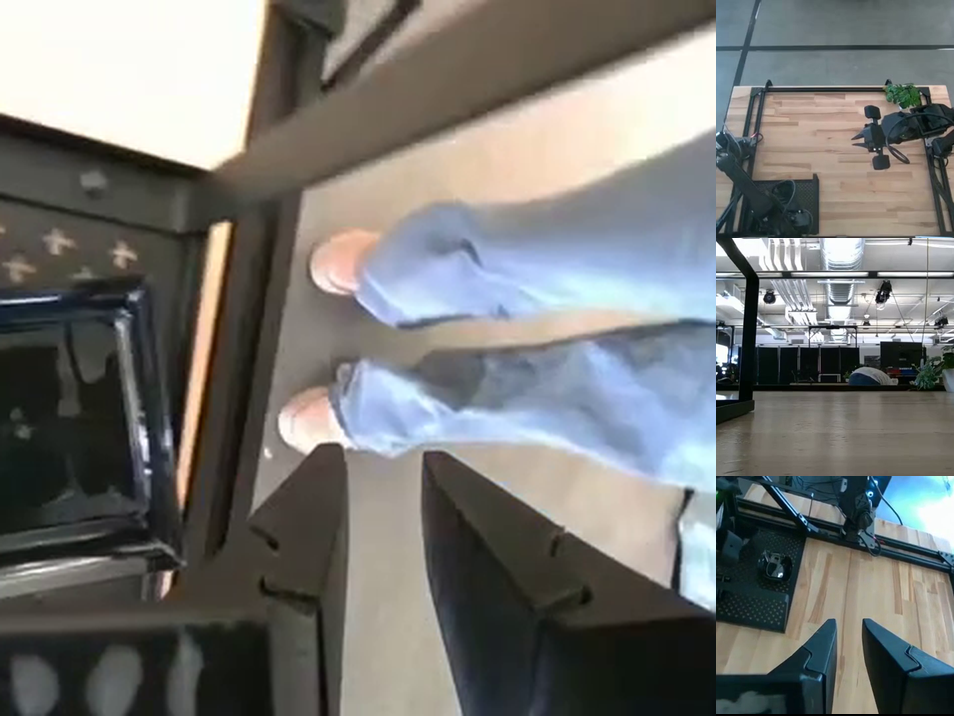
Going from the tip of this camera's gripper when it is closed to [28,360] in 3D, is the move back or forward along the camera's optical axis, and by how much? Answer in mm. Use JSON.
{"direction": "forward", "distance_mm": 41}

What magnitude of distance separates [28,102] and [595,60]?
5.60 inches

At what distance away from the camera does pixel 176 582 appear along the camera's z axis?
180mm

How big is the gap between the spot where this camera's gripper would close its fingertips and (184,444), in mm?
88

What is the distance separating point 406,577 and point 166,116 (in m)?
1.172

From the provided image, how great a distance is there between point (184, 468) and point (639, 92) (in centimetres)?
159.9

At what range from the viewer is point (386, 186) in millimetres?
1131

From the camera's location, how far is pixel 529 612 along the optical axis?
0.063 m

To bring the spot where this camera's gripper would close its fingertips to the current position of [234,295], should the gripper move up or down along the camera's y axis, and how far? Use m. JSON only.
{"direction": "up", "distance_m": 0.038}

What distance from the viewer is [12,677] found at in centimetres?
3.5

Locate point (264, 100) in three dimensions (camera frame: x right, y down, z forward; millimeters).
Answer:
(-27, -75, 186)

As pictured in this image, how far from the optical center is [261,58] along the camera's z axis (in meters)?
0.185

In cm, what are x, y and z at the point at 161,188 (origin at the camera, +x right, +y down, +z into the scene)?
(-5.2, -4.5, 16.9)

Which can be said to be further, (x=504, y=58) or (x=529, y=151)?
(x=529, y=151)

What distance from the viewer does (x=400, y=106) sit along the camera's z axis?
3.49 inches

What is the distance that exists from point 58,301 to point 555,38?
0.127m

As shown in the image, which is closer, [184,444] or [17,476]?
[17,476]

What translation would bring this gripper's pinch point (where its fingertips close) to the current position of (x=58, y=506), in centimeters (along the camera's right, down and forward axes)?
(-8.0, 1.7, 4.6)

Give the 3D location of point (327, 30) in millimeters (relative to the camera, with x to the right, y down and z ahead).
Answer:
(-9, -97, 190)

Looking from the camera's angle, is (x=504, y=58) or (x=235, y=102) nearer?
(x=504, y=58)

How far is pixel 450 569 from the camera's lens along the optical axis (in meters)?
0.085

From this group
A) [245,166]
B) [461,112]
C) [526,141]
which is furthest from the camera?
[526,141]

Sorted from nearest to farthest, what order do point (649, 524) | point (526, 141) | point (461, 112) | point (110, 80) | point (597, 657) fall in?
point (597, 657)
point (461, 112)
point (110, 80)
point (526, 141)
point (649, 524)

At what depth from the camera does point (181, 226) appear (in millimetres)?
172

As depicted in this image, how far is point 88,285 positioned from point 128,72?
0.190 feet

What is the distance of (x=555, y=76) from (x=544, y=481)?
144.2 cm

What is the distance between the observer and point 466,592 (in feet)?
0.261
